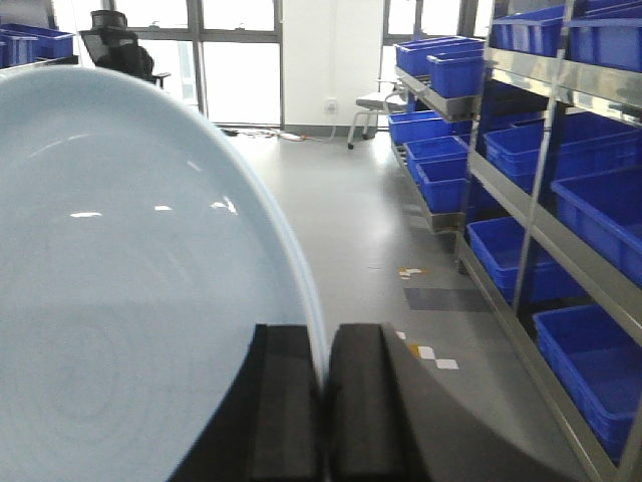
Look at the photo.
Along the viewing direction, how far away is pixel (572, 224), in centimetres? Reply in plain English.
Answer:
Roughly 135.9cm.
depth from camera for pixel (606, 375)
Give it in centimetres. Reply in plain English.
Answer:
Looks like 141.6cm.
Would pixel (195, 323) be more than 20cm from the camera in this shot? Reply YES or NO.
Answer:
NO.
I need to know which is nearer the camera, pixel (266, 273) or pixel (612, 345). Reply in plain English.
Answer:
Going with pixel (266, 273).
